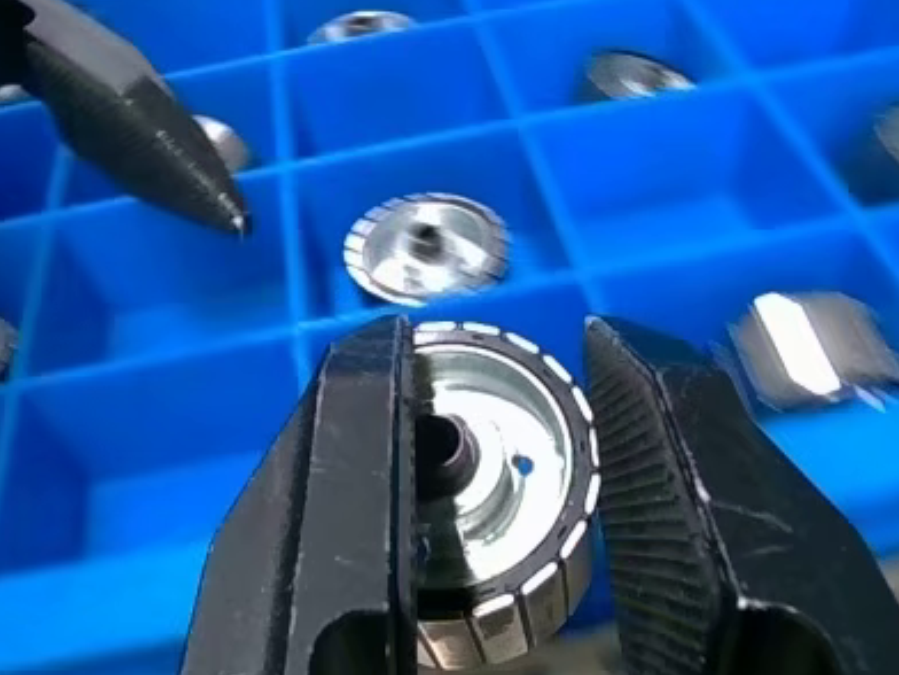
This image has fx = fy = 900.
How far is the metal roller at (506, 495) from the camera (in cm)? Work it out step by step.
Real span ≈ 3.6 cm
Endpoints: (506, 331), (508, 661)
Span in pixels = √((508 - 506)² + (661 - 331)²) = 330 px
Depth = focal length · real span / span in pixels = 900 · 3.6 / 330 = 9.8 cm
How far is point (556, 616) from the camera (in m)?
0.095
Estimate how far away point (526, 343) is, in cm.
10.5
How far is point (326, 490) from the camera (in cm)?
6.8
